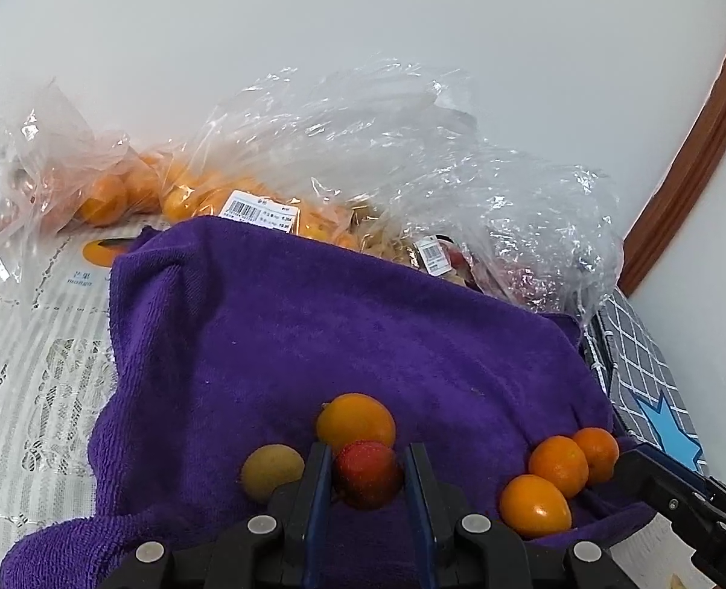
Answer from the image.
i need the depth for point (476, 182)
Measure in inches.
Depth: 14.3 inches.
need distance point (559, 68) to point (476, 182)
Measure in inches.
8.5 inches
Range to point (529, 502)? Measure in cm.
It's 14.5 centimeters away.
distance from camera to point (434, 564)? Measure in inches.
The depth is 2.4 inches.
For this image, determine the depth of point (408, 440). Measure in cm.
That's 18.0 centimeters.
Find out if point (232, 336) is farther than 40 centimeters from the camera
No
